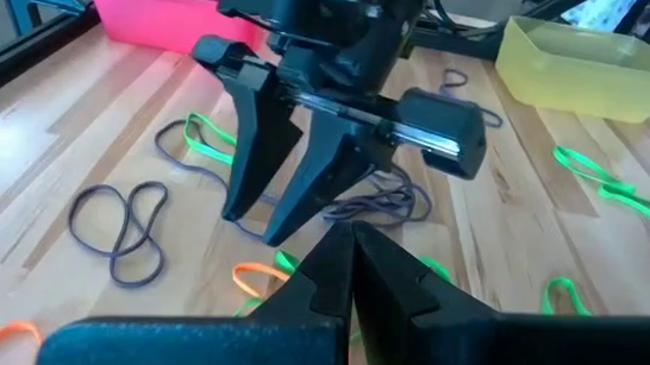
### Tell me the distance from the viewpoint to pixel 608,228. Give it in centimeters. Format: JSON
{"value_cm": 32.5}

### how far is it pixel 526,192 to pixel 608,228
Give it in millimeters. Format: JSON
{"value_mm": 69}

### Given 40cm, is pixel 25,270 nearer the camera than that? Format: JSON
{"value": true}

